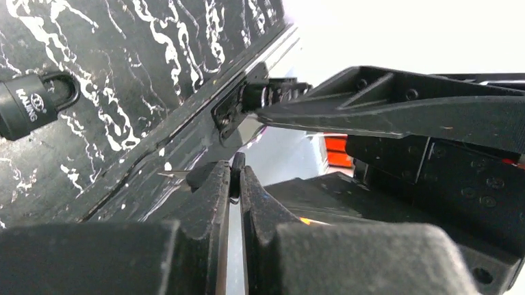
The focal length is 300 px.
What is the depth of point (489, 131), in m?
0.120
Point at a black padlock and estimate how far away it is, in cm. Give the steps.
Location: (21, 108)
Opposite edges: (23, 76), (38, 127)
Size in the image = sqrt((38 - 23)**2 + (127 - 76)**2) = 53 px
Physical size ~ 5.1 cm
Depth = focal length * physical size / size in the image = 300 * 5.1 / 53 = 28.9 cm
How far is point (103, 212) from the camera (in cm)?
39.4
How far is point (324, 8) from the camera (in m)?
0.698
